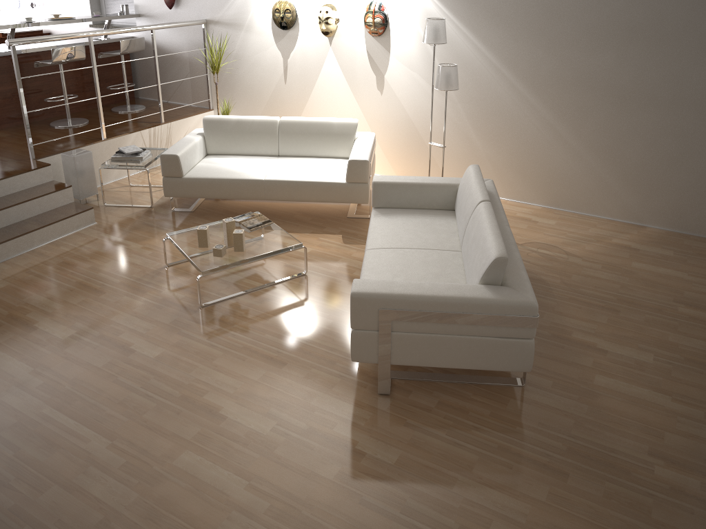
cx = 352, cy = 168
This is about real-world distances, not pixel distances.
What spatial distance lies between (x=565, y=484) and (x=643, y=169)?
3123 mm

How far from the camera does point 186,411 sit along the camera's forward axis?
9.73 ft

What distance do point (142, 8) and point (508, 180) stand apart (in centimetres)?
486

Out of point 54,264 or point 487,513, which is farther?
point 54,264

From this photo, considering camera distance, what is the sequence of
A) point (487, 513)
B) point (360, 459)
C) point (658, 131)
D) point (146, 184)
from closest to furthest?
1. point (487, 513)
2. point (360, 459)
3. point (658, 131)
4. point (146, 184)

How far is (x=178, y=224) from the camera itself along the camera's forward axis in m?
5.11

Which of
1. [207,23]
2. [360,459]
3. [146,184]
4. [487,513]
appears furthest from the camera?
[207,23]

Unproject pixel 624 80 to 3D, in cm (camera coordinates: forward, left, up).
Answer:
(484, -217, 70)

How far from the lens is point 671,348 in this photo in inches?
136

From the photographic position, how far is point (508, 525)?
236 centimetres

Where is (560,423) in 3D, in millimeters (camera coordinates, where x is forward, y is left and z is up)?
(2884, -993, -1220)

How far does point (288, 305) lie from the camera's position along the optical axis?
389 centimetres

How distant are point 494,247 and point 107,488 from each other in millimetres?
2042

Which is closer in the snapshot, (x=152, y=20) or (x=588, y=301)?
(x=588, y=301)

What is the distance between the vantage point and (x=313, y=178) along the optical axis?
507 cm

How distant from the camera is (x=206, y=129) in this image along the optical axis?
5.64 meters

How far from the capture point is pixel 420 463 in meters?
2.65

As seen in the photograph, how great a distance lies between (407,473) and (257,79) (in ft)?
16.2

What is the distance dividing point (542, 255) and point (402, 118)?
2049mm

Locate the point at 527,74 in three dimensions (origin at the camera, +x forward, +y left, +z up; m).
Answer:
(5.22, -1.50, 0.81)

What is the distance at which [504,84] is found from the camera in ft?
17.5

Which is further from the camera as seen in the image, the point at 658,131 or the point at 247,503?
the point at 658,131

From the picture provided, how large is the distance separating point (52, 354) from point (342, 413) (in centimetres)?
171
